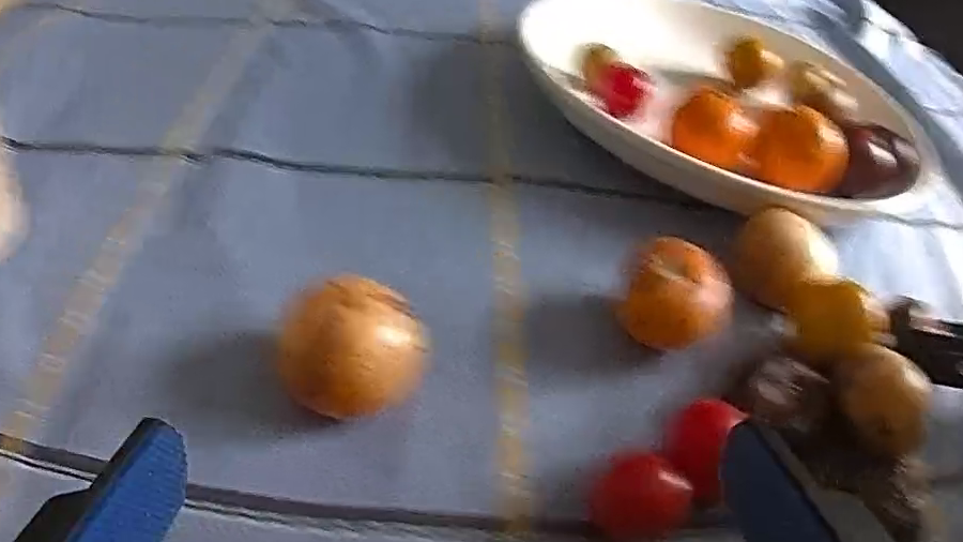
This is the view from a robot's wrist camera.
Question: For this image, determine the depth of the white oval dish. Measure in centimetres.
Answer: About 44.3 cm

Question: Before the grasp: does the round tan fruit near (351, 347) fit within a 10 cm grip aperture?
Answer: Yes

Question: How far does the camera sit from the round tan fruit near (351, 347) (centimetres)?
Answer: About 18.4 cm

